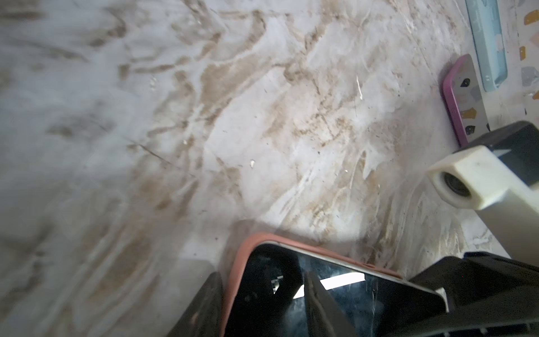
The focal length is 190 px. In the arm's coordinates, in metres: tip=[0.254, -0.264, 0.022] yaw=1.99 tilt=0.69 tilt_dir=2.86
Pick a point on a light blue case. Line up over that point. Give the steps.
Light blue case: at (483, 13)
Spot straight below the gripper: (258, 281)
Gap right in the image ~ 0.331 m
Gap up in the image ~ 0.263 m
Image right, in the arm's axes = (cos(yaw), sin(yaw)) = (cos(1.99), sin(1.99)) = (-0.407, 0.913)
Image up, in the arm's axes = (-sin(yaw), cos(yaw)) = (-0.913, -0.407)
Move = gap right * image right + gap up * image up = 0.331 * (-0.407, 0.913) + 0.263 * (-0.913, -0.407) = (-0.375, 0.195) m
New position = tip + move = (0.254, -0.264) + (-0.375, 0.195) = (-0.121, -0.069) m
Length of the move = sqrt((-0.375)**2 + 0.195**2) = 0.423 m
Already lined up (within 0.02 m)? 0.423 >= 0.02, so no
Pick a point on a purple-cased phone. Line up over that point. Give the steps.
Purple-cased phone: at (463, 97)
Spot straight below the gripper: (258, 281)
Gap right in the image ~ 0.249 m
Gap up in the image ~ 0.139 m
Image right, in the arm's axes = (cos(yaw), sin(yaw)) = (cos(1.99), sin(1.99)) = (-0.407, 0.913)
Image up, in the arm's axes = (-sin(yaw), cos(yaw)) = (-0.913, -0.407)
Move = gap right * image right + gap up * image up = 0.249 * (-0.407, 0.913) + 0.139 * (-0.913, -0.407) = (-0.228, 0.171) m
New position = tip + move = (0.254, -0.264) + (-0.228, 0.171) = (0.026, -0.093) m
Length of the move = sqrt((-0.228)**2 + 0.171**2) = 0.285 m
Already lined up (within 0.02 m)? 0.285 >= 0.02, so no
